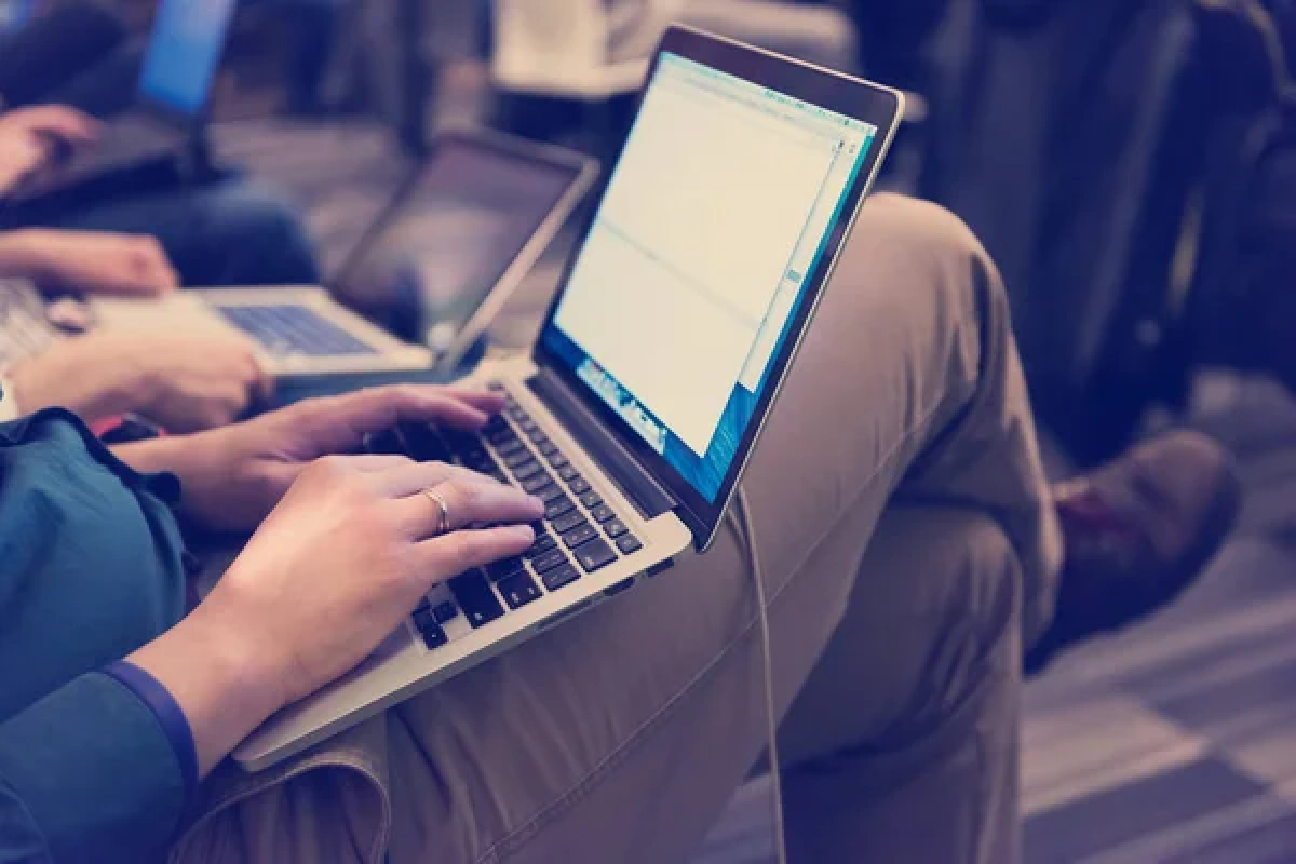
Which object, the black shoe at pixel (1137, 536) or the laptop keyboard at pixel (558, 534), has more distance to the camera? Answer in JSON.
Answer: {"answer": "black shoe"}
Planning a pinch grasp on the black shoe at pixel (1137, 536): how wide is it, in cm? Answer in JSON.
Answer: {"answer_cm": 9.5}
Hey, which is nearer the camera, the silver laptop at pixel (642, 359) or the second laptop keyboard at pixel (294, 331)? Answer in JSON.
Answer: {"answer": "silver laptop"}
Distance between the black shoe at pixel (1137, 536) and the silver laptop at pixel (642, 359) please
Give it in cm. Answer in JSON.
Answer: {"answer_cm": 39.2}
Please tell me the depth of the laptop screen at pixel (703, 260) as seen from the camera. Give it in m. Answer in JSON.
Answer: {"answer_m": 0.804}
